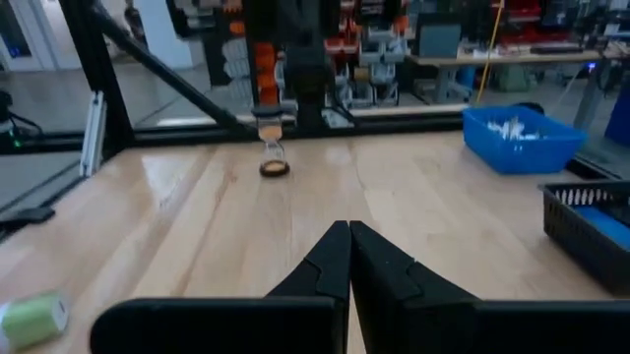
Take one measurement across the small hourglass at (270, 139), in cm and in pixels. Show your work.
True span ≈ 10.1 cm
Opposite edges: (266, 106), (275, 176)
Span in pixels = sqrt((275 - 266)^2 + (176 - 106)^2) = 71 px
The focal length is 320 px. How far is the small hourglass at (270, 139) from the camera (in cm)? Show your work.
Distance from the camera = focal length * true span / span in pixels = 320 * 10.1 / 71 = 45.5 cm
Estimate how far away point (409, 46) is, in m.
2.08
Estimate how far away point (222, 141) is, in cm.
61.4
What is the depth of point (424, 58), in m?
2.05
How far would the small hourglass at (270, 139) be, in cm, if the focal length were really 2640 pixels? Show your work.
Distance from the camera = focal length * true span / span in pixels = 2640 * 10.1 / 71 = 375.5 cm
